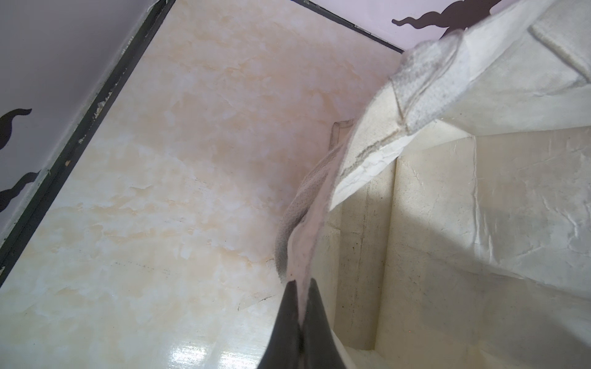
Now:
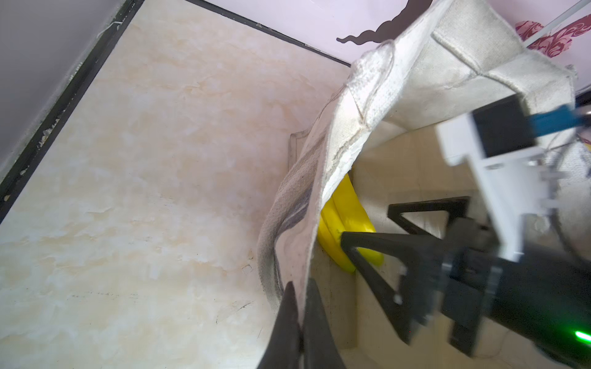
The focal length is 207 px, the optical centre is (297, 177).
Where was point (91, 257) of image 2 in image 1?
[132, 230]
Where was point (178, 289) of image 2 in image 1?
[205, 272]
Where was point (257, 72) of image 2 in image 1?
[300, 56]
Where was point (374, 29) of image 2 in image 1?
[440, 11]
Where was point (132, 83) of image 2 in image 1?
[176, 61]
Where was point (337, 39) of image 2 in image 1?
[393, 20]
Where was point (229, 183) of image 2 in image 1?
[261, 173]
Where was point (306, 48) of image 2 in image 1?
[355, 30]
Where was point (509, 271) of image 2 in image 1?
moved
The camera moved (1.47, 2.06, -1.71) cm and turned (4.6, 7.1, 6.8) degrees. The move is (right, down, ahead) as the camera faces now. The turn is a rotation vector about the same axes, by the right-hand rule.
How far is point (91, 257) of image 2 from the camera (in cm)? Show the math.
Match in image 1: (132, 230)
Lens distortion: small
With the camera's turn undone = (132, 230) rotated by (-4.6, -7.1, -6.8) degrees = (89, 280)
Disparity in y = 280 - 257 = 23 px
Pixels from centre = 280 - 177 = 103 px
Depth = (focal length × move down - pixels from centre × move ahead) / disparity = (207 × 2.06 - 103 × (-1.71)) / 23 = (426.42 - (-176.13)) / 23 = 602.55 / 23 = 26.2 cm
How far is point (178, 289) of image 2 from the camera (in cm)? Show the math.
Match in image 1: (205, 272)
Lens distortion: small, but non-square pixels can throw off triangulation
Estimated depth ≈ 27.0 cm
